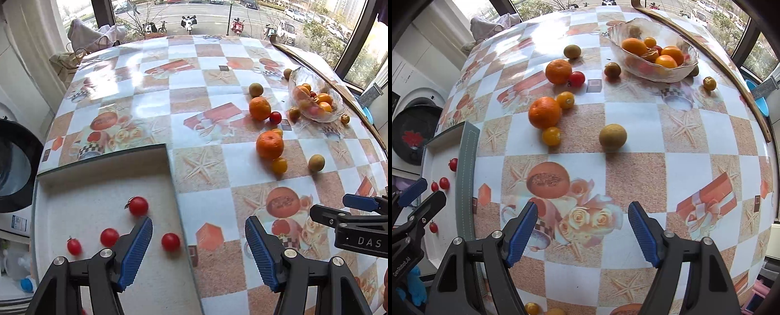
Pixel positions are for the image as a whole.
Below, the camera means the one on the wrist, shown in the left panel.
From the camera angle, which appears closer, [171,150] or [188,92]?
[171,150]

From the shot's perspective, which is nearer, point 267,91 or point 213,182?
point 213,182

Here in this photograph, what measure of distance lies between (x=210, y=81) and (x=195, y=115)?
9.6cm

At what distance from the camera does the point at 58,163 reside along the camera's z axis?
0.224 metres

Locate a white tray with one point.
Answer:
[84,189]

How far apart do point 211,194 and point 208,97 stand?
16.6 cm

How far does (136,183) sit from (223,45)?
404 millimetres

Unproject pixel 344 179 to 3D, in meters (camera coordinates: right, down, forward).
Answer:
(0.255, 0.029, 0.209)

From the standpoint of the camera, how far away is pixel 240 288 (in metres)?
0.147

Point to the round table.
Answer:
(140,74)

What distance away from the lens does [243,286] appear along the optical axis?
14.8cm

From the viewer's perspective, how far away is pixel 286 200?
0.644 ft

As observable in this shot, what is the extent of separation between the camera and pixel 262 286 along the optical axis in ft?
0.479

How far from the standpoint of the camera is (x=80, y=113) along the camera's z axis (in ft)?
0.903

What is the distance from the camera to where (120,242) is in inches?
3.18

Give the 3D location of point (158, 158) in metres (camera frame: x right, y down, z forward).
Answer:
(-0.045, 0.001, 0.212)

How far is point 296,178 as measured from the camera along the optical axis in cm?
21.1

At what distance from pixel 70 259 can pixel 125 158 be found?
0.155 metres
